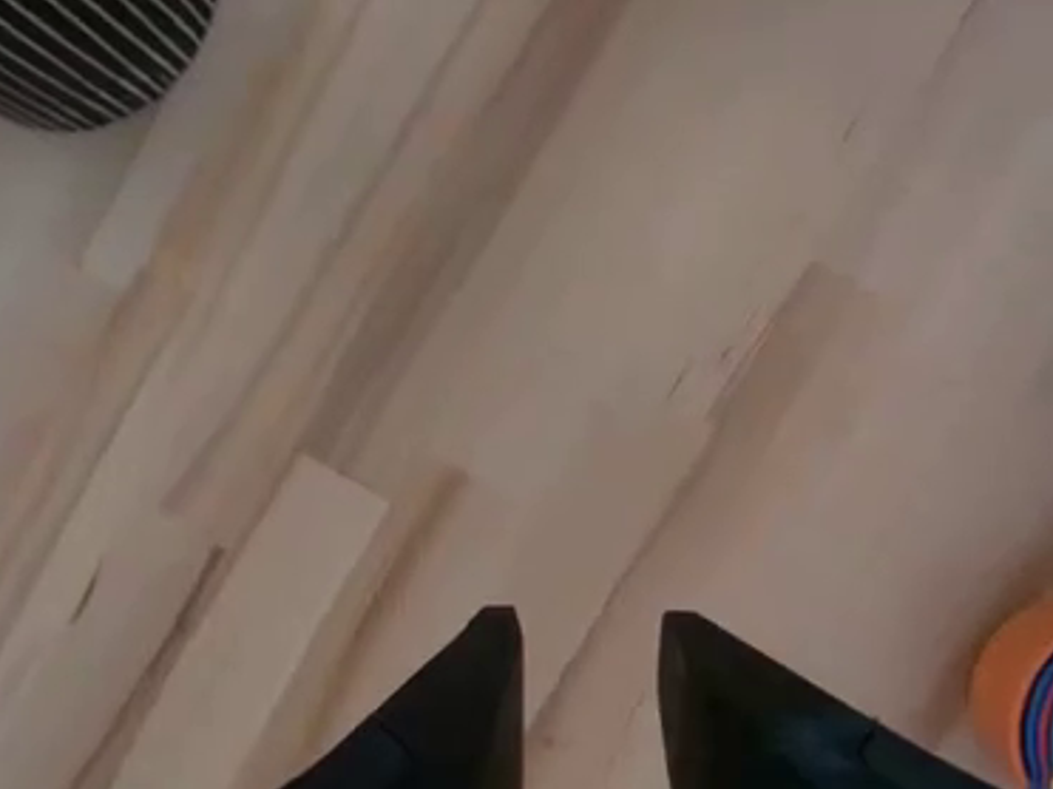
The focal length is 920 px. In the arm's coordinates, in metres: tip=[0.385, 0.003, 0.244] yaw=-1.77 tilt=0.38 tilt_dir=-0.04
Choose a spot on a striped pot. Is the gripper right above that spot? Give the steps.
Striped pot: pixel (32, 41)
Where the gripper would land: (590, 569)
Offset right in the image: about -0.182 m
Offset up in the image: about 0.177 m
Image right, in the arm's axes = (cos(yaw), sin(yaw)) = (cos(-1.77), sin(-1.77)) = (-0.198, -0.980)
Image up, in the arm's axes = (-sin(yaw), cos(yaw)) = (0.980, -0.198)
Move = offset right * image right + offset up * image up = -0.182 * (-0.198, -0.980) + 0.177 * (0.980, -0.198) = (0.209, 0.143) m
Goal = tip + move = (0.385, 0.003) + (0.209, 0.143) = (0.594, 0.146) m
Length of the move = sqrt(0.209^2 + 0.143^2) = 0.253 m
Lined up (within 0.02 m)? 0.253 >= 0.02, so no
